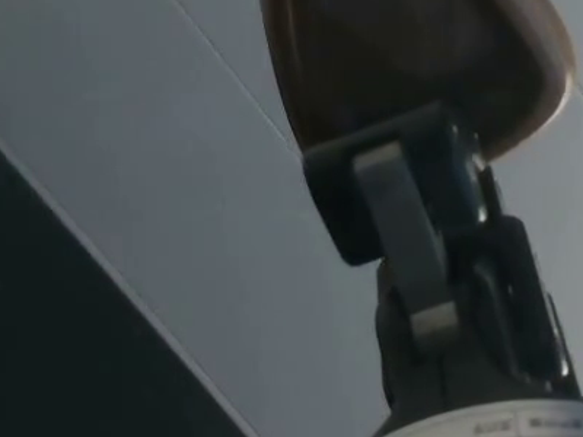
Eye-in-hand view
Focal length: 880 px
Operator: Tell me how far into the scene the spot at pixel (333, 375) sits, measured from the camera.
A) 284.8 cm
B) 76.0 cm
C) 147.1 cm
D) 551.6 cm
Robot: C
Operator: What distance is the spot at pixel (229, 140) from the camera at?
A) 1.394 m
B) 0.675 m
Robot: A
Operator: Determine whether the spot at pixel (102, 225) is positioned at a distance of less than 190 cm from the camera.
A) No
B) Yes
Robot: B
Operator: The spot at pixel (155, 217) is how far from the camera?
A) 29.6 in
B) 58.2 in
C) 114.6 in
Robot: B
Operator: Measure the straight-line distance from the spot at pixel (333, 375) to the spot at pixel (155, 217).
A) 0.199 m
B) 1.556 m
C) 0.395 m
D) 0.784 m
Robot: C
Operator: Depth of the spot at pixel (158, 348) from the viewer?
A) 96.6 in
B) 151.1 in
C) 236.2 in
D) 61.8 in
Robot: D
